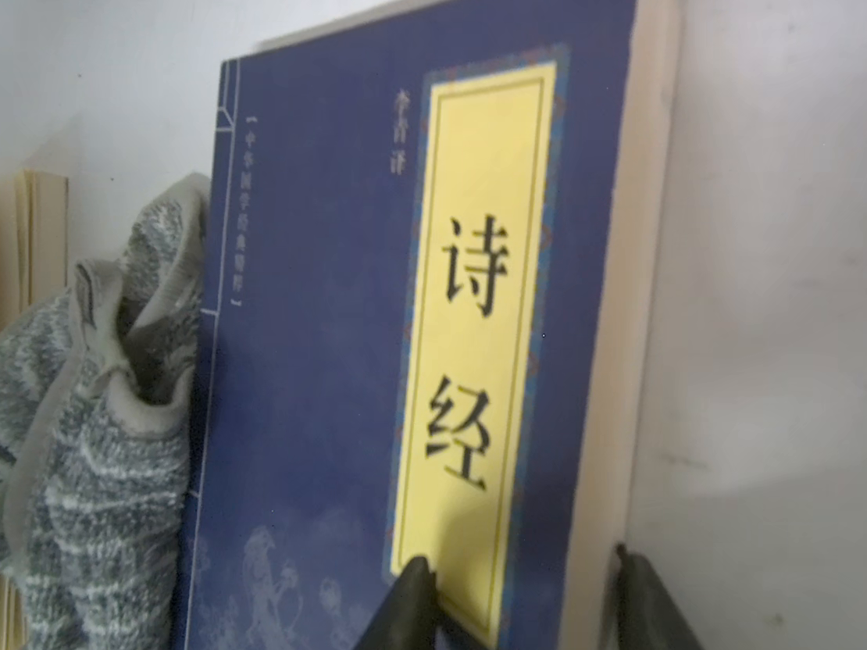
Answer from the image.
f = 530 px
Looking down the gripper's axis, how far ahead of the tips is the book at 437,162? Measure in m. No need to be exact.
0.04 m

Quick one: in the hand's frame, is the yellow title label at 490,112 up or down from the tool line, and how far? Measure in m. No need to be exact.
0.07 m up

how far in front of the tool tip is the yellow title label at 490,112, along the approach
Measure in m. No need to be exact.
0.04 m

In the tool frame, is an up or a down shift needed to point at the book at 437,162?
up

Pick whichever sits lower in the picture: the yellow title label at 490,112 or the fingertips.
the fingertips

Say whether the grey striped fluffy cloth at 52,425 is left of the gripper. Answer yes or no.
yes

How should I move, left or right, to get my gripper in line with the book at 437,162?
left

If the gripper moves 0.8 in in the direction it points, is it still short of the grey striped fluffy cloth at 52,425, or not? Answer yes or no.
yes

